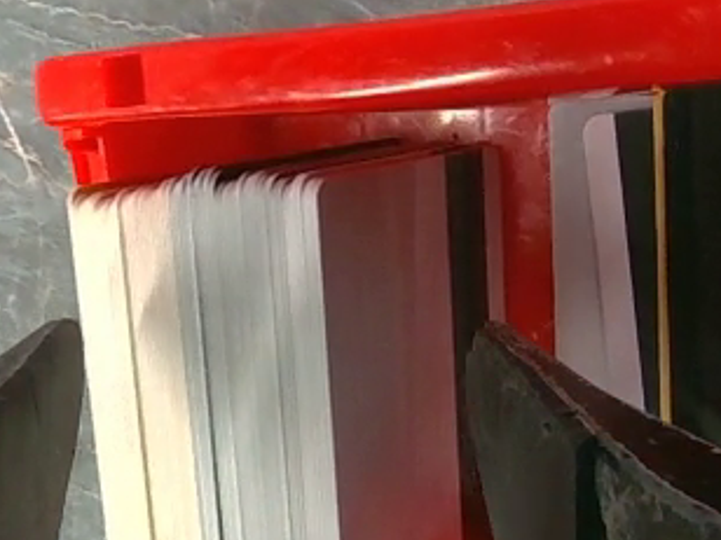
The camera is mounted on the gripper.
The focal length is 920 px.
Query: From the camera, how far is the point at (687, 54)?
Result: 9.1cm
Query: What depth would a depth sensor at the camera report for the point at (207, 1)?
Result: 20.5cm
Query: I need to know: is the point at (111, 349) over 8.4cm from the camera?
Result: yep
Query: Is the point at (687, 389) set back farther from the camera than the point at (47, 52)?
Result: nope
